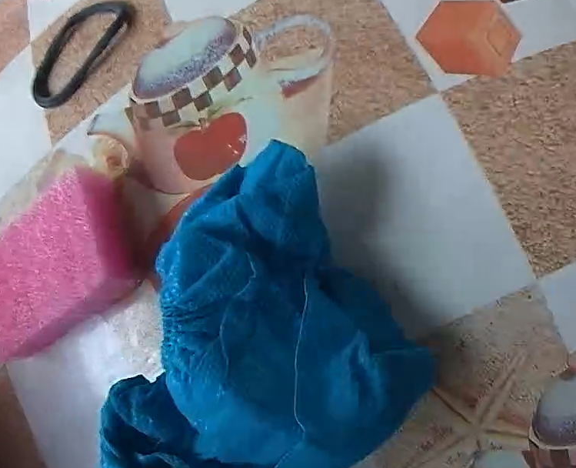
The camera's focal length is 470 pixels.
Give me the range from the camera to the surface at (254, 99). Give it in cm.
16 centimetres

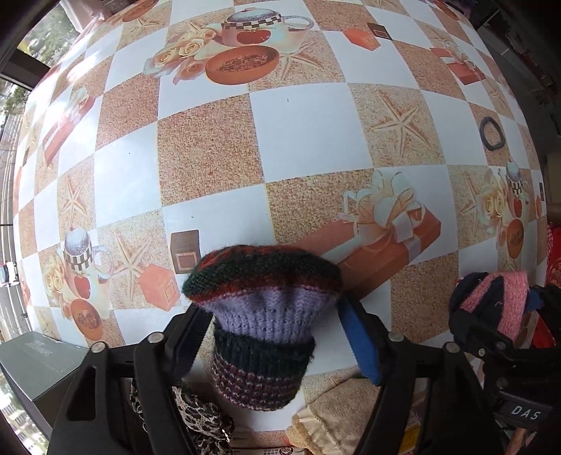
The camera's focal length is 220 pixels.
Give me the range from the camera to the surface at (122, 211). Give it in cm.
12 centimetres

